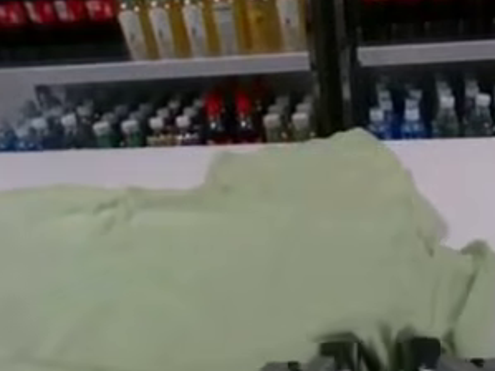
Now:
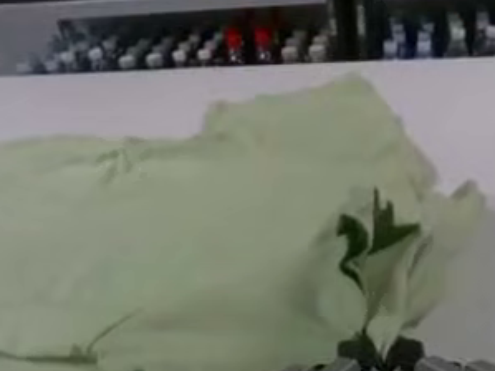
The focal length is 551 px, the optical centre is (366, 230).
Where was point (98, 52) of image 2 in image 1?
[72, 118]
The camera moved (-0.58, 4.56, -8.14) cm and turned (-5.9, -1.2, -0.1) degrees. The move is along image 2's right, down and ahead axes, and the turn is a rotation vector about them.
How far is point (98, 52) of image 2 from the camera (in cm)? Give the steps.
Match in image 1: (72, 118)
Lens distortion: small
With the camera's turn undone = (72, 118) rotated by (5.9, 1.2, 0.1) degrees = (79, 59)
Parallax in x = 79 − 98 = -19 px
Pixels from centre = 79 − 366 = -287 px
Depth = (focal length × move right − pixels from centre × move ahead) ÷ parallax = (551 × (-0.58) − (-287) × (-8.14)) ÷ (-19) = (-319.58 − 2336.18) ÷ (-19) = -2655.76 ÷ (-19) = 139.8 cm
